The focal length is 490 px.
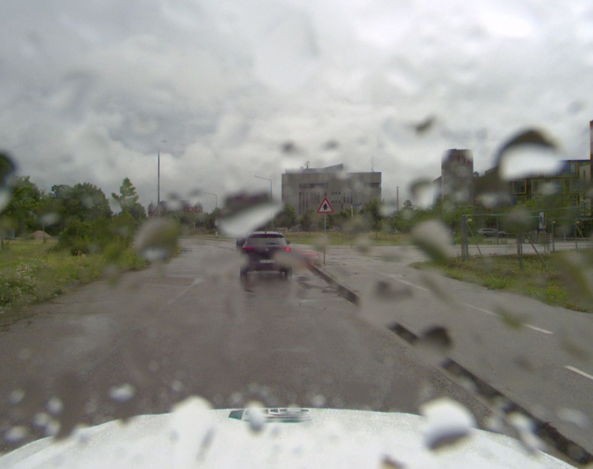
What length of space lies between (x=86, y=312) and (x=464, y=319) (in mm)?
6962

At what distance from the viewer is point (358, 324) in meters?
8.21

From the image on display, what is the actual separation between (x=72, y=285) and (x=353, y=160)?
40.7 feet

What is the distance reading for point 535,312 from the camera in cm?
848

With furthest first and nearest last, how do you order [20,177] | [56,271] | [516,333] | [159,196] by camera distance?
[159,196] → [20,177] → [56,271] → [516,333]

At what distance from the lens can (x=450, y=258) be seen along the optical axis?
60.2 ft

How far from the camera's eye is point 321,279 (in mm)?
15804

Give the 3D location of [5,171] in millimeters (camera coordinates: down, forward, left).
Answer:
(-3597, 27091, 17015)

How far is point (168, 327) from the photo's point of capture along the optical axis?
7795mm

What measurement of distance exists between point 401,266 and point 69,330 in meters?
13.6

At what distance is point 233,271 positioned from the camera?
15592 mm

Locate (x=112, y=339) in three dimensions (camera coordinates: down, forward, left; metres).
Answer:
(1.51, 6.99, 2.73)

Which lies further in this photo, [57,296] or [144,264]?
[144,264]

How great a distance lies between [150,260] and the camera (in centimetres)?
2458

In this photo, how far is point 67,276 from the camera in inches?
538

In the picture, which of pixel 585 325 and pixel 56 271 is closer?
pixel 585 325

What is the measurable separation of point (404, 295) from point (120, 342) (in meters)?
6.18

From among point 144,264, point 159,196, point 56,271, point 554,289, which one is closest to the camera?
point 554,289

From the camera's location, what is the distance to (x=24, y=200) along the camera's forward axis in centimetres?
2775

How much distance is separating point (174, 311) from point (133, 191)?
29.5 metres

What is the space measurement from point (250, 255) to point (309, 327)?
8147 millimetres

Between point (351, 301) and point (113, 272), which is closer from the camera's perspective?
point (351, 301)

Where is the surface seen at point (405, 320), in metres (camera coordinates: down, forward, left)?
(1.35, 8.02, -1.71)
